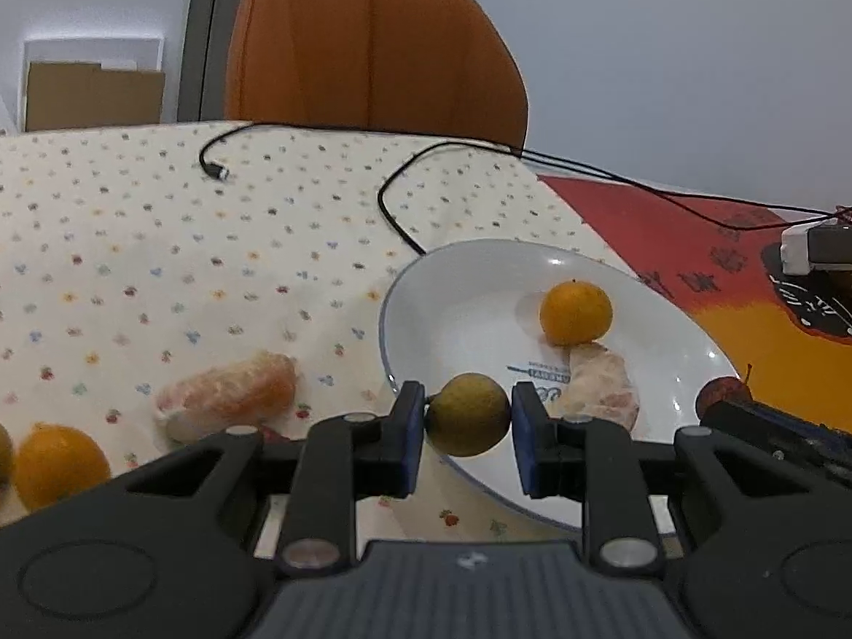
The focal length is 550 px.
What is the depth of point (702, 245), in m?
0.558
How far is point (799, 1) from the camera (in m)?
0.733
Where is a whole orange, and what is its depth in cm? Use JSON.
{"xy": [576, 312], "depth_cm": 30.7}
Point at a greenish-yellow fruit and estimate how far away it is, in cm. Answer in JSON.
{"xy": [468, 414], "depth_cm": 13.8}
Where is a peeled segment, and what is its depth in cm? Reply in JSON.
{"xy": [601, 389], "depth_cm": 27.6}
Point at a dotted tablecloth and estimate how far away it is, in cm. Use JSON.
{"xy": [76, 232], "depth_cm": 27.9}
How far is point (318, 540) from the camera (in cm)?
6.3
